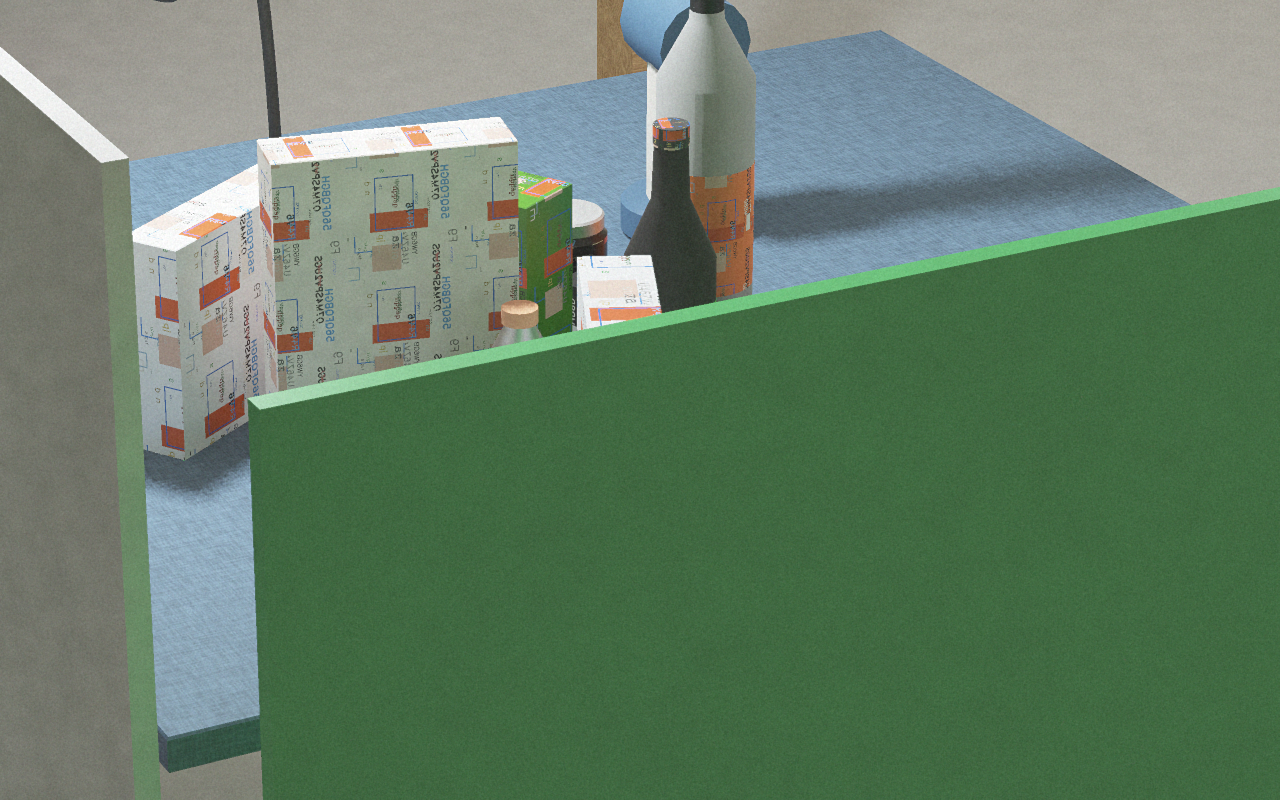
[request] Along the viewing direction, how far away is the box at <385, 247>? Round it. Reply in plain English.
[reply] Its depth is about 11 ft.
[request] Camera-to-spot at <430, 304> range? Round it. Reply in plain English.
[reply] Looks like 11 ft.
[request] Estimate the extra distance from the camera to the spot at <758, 121> compared with the spot at <786, 692>. Round it. Reply in plain English.
[reply] Close to 4 ft.
[request] Give the depth of the spot at <1229, 654> relative to the camera. Round it. Reply in plain English.
[reply] Estimated at 10 ft.
[request] The spot at <180, 305> is less than 6 ft from camera, true? Reply YES or NO.
[reply] NO.
[request] What distance separates the spot at <387, 235> from the camera? Round it. Reply in plain English.
[reply] The depth is 11 ft.
[request] Determine whether the spot at <650, 223> is located at a distance greater than 20 ft from the camera. Reply YES or NO.
[reply] NO.
